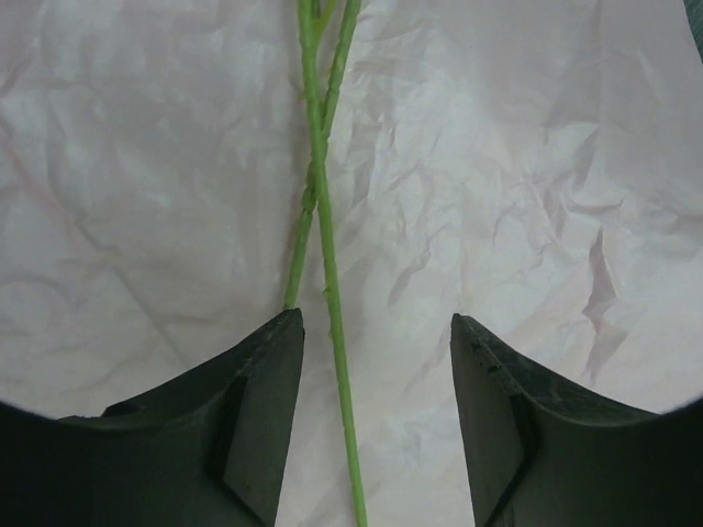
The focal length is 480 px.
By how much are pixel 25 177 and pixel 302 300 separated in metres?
0.106

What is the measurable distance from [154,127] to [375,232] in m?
0.093

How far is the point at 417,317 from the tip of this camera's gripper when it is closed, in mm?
69

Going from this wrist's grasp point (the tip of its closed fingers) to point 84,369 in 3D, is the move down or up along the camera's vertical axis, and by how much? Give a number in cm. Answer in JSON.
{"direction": "down", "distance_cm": 2.2}

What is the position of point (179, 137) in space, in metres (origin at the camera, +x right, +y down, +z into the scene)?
(-0.063, -0.046, 0.179)

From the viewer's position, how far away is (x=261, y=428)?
0.097 meters

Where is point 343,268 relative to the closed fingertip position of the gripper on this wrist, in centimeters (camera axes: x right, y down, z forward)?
(-1.0, -1.7, 5.4)

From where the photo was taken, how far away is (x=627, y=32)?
20.0 cm

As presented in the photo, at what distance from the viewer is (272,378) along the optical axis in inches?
4.26

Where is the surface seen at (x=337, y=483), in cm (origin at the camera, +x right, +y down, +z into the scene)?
(-0.6, 10.4, 22.4)

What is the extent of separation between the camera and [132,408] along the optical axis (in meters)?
0.079

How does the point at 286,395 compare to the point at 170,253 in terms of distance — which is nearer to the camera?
the point at 286,395

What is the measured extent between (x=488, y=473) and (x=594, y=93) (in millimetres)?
182

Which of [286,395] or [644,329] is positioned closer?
[286,395]

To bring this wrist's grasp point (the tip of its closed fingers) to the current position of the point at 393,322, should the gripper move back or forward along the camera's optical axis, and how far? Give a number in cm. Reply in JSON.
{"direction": "forward", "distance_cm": 6.3}

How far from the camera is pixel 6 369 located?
17.8 cm

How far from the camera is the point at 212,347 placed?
7.87 inches

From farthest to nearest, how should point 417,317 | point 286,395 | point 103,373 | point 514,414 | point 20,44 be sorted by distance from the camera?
point 417,317 → point 103,373 → point 20,44 → point 286,395 → point 514,414

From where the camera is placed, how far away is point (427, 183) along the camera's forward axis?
0.666 ft

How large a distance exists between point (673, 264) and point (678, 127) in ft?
0.215

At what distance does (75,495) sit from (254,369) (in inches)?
2.07

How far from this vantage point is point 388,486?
0.754ft

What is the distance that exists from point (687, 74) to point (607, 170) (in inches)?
2.19

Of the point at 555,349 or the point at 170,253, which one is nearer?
the point at 170,253

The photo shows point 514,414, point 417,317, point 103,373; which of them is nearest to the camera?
point 514,414

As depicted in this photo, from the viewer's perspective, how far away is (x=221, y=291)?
196 mm

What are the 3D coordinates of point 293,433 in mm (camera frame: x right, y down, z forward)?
(-26, 76, 214)
